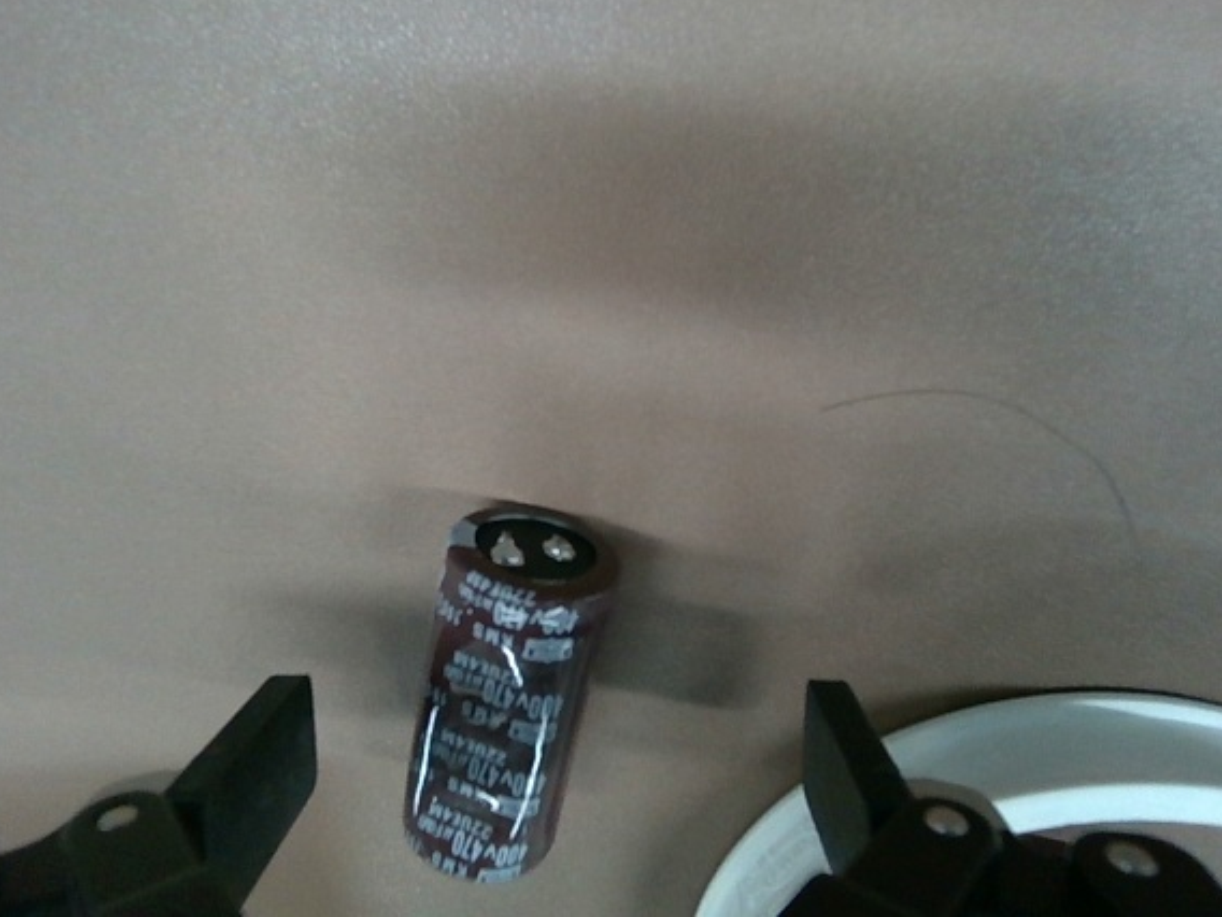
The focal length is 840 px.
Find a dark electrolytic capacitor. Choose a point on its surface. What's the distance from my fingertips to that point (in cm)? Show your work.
Where the fingertips would meet: at (559, 725), depth ≈ 16.4 cm
Dark electrolytic capacitor: at (530, 577), depth ≈ 13.2 cm
Forward = object depth − fingertip depth = 13.2 − 16.4 = -3.2 cm
Right of the fingertips ≈ -0.3 cm
Down from the fingertips ≈ -3.6 cm
Distance = √(forward² + right² + down²) = √((-3.2)² + (-0.3)² + (-3.6)²) = 4.8 cm
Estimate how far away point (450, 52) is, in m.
0.130
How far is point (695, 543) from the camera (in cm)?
15.5
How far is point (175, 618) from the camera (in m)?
0.166
